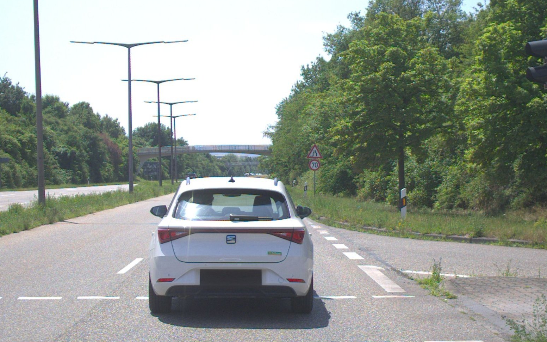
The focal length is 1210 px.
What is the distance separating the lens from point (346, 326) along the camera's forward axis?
11783mm

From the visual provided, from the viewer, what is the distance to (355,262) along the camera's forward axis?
19983 millimetres

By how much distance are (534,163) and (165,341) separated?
24.4 metres

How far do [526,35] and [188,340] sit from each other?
24314 millimetres

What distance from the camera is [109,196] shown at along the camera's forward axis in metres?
49.0

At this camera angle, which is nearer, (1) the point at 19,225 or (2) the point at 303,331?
(2) the point at 303,331

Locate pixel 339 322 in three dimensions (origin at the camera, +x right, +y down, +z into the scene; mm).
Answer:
(660, 1503, 12087)

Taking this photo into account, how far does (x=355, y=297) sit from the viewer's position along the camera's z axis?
47.5 feet

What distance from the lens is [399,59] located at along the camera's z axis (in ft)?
139

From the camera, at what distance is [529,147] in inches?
1329

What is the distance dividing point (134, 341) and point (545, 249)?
13.2m

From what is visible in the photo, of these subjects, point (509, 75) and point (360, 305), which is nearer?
point (360, 305)

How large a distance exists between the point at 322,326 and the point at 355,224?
67.2 feet

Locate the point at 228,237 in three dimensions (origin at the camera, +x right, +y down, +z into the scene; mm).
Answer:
(-428, 629, 11534)

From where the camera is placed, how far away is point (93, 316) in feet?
40.8

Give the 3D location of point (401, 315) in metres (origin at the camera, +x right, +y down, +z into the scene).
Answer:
(1.35, 1.51, 12.77)

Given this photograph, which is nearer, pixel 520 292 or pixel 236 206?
pixel 236 206

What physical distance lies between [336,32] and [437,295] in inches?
2562

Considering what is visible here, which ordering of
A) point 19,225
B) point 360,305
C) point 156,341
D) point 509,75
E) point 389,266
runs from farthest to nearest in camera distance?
1. point 509,75
2. point 19,225
3. point 389,266
4. point 360,305
5. point 156,341

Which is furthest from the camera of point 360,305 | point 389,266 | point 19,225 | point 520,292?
point 19,225

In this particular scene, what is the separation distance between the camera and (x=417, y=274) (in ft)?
57.5

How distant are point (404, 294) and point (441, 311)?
5.85 ft

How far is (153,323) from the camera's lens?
1192cm
